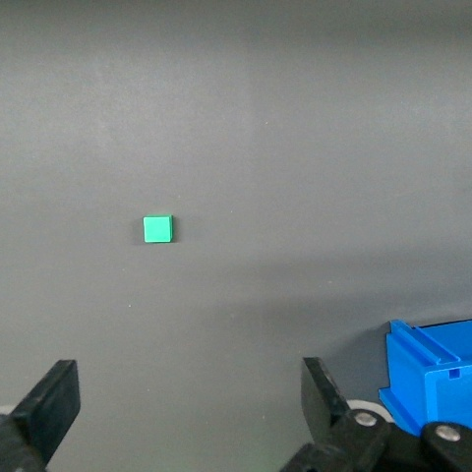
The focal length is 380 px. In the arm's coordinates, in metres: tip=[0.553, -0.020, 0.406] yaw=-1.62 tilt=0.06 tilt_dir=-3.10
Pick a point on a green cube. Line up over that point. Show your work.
Green cube: pixel (156, 229)
Where the gripper would land: (207, 241)
Error right in the image ~ -0.074 m
Error up in the image ~ 0.020 m
Image right, in the arm's axes = (cos(yaw), sin(yaw)) = (cos(-1.62), sin(-1.62)) = (-0.049, -0.999)
Image up, in the arm's axes = (-sin(yaw), cos(yaw)) = (0.999, -0.049)
Move = error right * image right + error up * image up = -0.074 * (-0.049, -0.999) + 0.020 * (0.999, -0.049) = (0.024, 0.073) m
New position = tip + move = (0.553, -0.020) + (0.024, 0.073) = (0.577, 0.053) m
Length of the move = sqrt(0.024**2 + 0.073**2) = 0.077 m
Lined up before the move (within 0.02 m)? 0.077 >= 0.02, so no
